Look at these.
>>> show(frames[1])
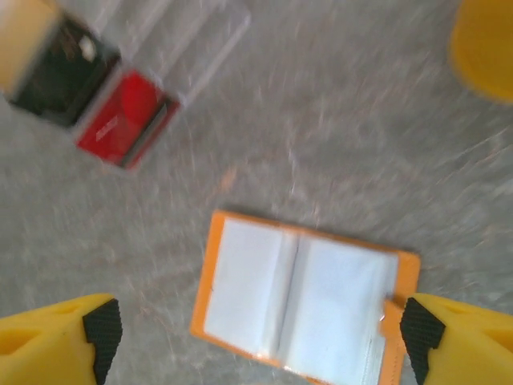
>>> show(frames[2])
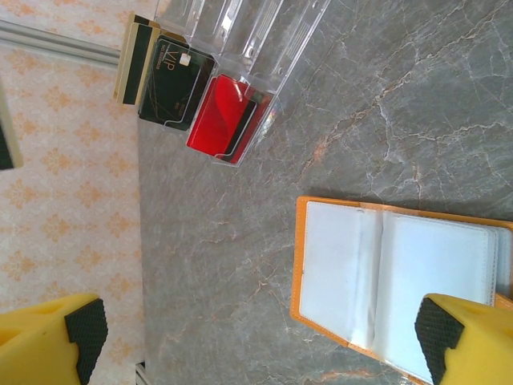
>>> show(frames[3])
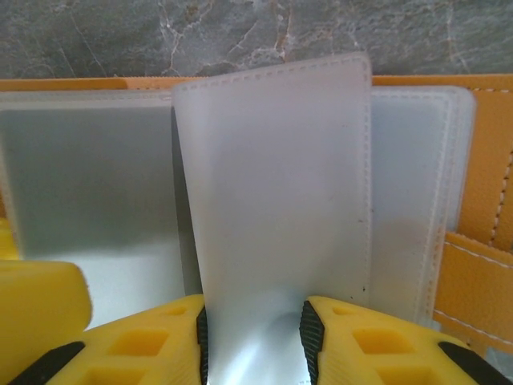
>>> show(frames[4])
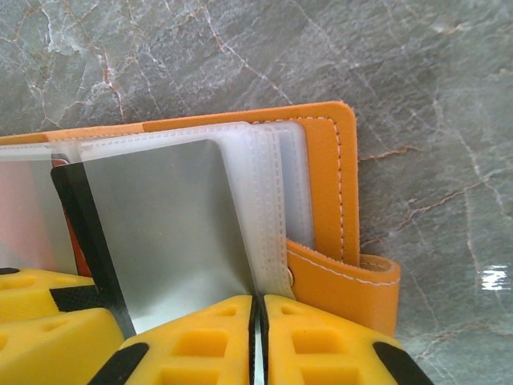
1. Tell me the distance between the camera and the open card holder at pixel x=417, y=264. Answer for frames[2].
18.0 cm
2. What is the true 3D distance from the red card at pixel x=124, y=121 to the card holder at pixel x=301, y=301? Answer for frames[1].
22.2 cm
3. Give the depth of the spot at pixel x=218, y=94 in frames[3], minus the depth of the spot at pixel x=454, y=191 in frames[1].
-13.1 cm
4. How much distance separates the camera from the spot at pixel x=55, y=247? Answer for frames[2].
63.8 cm
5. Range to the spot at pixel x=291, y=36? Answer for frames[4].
7.7 cm
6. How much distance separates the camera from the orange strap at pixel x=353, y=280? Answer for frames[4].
7.2 cm
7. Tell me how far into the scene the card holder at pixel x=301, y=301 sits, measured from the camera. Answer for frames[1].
22.4 cm
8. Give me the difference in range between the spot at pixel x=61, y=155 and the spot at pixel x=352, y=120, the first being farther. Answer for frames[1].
15.5 cm
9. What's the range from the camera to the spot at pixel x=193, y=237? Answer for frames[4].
8.7 cm
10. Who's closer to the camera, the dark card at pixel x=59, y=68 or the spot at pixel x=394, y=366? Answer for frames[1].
The spot at pixel x=394, y=366
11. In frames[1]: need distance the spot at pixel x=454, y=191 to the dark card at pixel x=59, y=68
32.3 cm
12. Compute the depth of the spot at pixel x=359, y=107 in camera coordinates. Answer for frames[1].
23.6 cm
